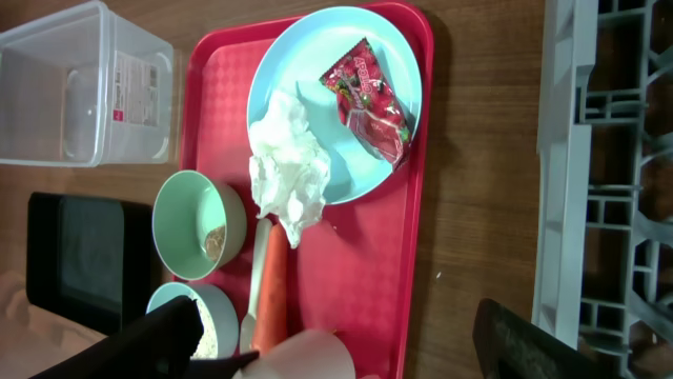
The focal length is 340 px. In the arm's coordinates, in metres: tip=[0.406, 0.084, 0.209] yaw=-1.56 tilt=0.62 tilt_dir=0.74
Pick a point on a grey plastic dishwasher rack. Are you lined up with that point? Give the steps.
Grey plastic dishwasher rack: pixel (569, 120)
Spot straight below the gripper: (443, 235)
Offset right in the image ~ 0.074 m
Offset up in the image ~ 0.071 m
Image right, in the arm's axes = (cos(yaw), sin(yaw)) = (cos(-1.56), sin(-1.56)) = (0.011, -1.000)
Image up, in the arm's axes = (-sin(yaw), cos(yaw)) = (1.000, 0.011)
Move = offset right * image right + offset up * image up = 0.074 * (0.011, -1.000) + 0.071 * (1.000, 0.011) = (0.072, -0.073) m
Target = tip + move = (0.406, 0.084) + (0.072, -0.073) = (0.478, 0.011) m
Length of the move = sqrt(0.072**2 + (-0.073)**2) = 0.103 m
Lined up (within 0.02 m)? 0.103 >= 0.02, so no
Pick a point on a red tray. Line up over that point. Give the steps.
Red tray: pixel (351, 261)
Spot straight below the gripper: (443, 235)
Offset right in the image ~ -0.085 m
Offset up in the image ~ -0.029 m
Image right, in the arm's axes = (cos(yaw), sin(yaw)) = (cos(-1.56), sin(-1.56)) = (0.011, -1.000)
Image up, in the arm's axes = (-sin(yaw), cos(yaw)) = (1.000, 0.011)
Move = offset right * image right + offset up * image up = -0.085 * (0.011, -1.000) + (-0.029) * (1.000, 0.011) = (-0.030, 0.085) m
Target = tip + move = (0.406, 0.084) + (-0.030, 0.085) = (0.376, 0.169) m
Length of the move = sqrt((-0.030)**2 + 0.085**2) = 0.090 m
Lined up already (within 0.02 m)? 0.090 >= 0.02, so no
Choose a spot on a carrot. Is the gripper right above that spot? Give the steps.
Carrot: pixel (269, 336)
Spot straight below the gripper: (443, 235)
Offset right in the image ~ -0.163 m
Offset up in the image ~ -0.106 m
Image right, in the arm's axes = (cos(yaw), sin(yaw)) = (cos(-1.56), sin(-1.56)) = (0.011, -1.000)
Image up, in the arm's axes = (-sin(yaw), cos(yaw)) = (1.000, 0.011)
Move = offset right * image right + offset up * image up = -0.163 * (0.011, -1.000) + (-0.106) * (1.000, 0.011) = (-0.108, 0.162) m
Target = tip + move = (0.406, 0.084) + (-0.108, 0.162) = (0.298, 0.246) m
Length of the move = sqrt((-0.108)**2 + 0.162**2) = 0.195 m
Lined up (within 0.02 m)? 0.195 >= 0.02, so no
